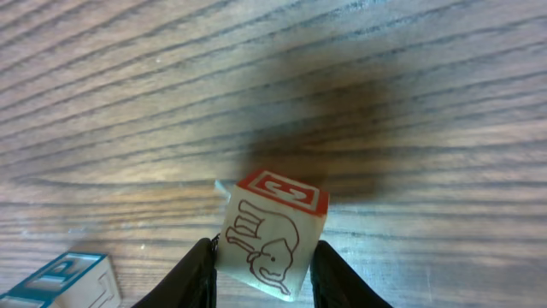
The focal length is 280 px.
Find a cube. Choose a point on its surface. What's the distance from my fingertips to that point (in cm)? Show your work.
Where the fingertips would meet: pixel (270, 254), depth ≈ 9.5 cm
Cube: pixel (278, 206), depth ≈ 8.2 cm
Forward = object depth - fingertip depth = 8.2 - 9.5 = -1.3 cm
Right of the fingertips ≈ 0.2 cm
Down from the fingertips ≈ -1.9 cm
Total distance = √(forward² + right² + down²) = √((-1.3)² + 0.2² + (-1.9)²) = 2.3 cm
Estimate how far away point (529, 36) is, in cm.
8.3
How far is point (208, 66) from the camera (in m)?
0.107
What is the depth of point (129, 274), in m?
0.147
